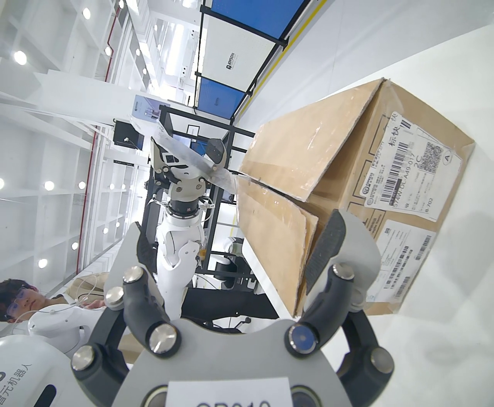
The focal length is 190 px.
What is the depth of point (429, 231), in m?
0.200
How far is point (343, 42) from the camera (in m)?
1.365
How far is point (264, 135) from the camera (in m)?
0.367
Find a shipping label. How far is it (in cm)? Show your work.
Pixel: (412, 158)
Edge pixels: (396, 212), (429, 134)
Apparent size = sqrt((429 - 396)^2 + (212 - 134)^2) = 85 px
True size ≈ 8.1 cm
Depth = focal length * true size / apparent size = 190 * 8.1 / 85 = 18.1 cm
